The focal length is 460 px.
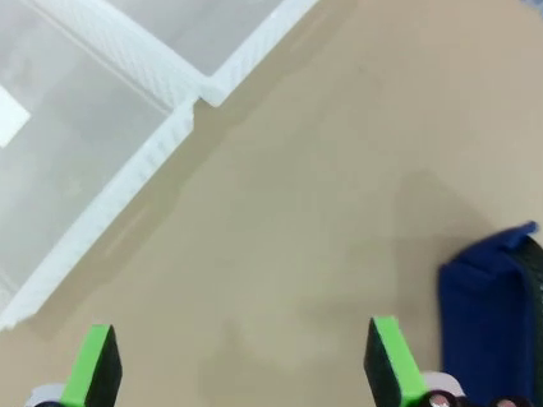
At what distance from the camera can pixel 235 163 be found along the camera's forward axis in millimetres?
339

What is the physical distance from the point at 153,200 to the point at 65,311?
0.109 metres

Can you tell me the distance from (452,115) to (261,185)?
0.543ft

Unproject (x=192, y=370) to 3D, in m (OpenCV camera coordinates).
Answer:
(-0.056, 0.121, 0.317)

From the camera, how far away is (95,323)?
318 millimetres

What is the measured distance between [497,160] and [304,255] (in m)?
0.178

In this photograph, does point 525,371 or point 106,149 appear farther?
point 106,149

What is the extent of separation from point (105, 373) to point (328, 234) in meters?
0.235

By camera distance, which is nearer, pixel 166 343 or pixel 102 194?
pixel 102 194

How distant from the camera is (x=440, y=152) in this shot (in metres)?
0.348

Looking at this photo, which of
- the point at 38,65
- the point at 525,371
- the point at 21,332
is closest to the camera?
the point at 525,371

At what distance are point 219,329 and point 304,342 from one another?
0.203 ft

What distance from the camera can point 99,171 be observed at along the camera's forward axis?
1.089 feet

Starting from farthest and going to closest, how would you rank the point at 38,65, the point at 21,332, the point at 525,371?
the point at 38,65 > the point at 21,332 > the point at 525,371

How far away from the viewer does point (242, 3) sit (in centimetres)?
35.7

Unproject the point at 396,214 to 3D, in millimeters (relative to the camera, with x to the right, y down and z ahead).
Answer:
(94, 9, 339)

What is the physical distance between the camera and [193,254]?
329 mm

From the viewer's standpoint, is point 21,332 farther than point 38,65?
No

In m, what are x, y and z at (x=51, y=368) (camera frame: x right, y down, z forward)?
(-0.165, 0.127, 0.312)

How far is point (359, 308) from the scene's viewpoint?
329 mm

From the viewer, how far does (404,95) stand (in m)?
0.353

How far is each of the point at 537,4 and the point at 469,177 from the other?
137.1 cm

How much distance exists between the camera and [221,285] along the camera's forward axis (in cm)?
32.7
